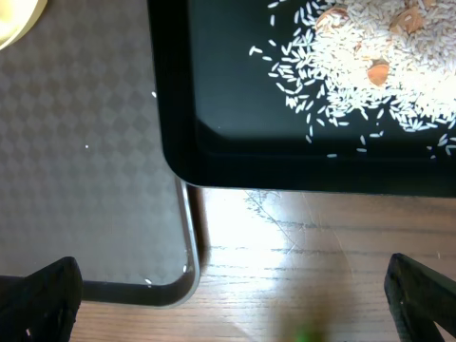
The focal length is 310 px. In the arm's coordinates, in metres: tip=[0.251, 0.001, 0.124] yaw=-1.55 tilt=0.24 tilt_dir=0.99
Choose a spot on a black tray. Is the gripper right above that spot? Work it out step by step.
Black tray: pixel (235, 145)
Where the gripper would land: (264, 170)
Offset right in the image ≈ -0.024 m
Offset up in the image ≈ 0.012 m
Image right, in the arm's axes = (cos(yaw), sin(yaw)) = (cos(-1.55), sin(-1.55)) = (0.021, -1.000)
Image up, in the arm's axes = (-sin(yaw), cos(yaw)) = (1.000, 0.021)
Move = offset right × image right + offset up × image up = -0.024 × (0.021, -1.000) + 0.012 × (1.000, 0.021) = (0.011, 0.024) m
Goal = tip + move = (0.251, 0.001) + (0.011, 0.024) = (0.262, 0.025) m
Distance to move = √(0.011² + 0.024²) = 0.026 m
Lined up (within 0.02 m)? 0.026 ≥ 0.02, so no
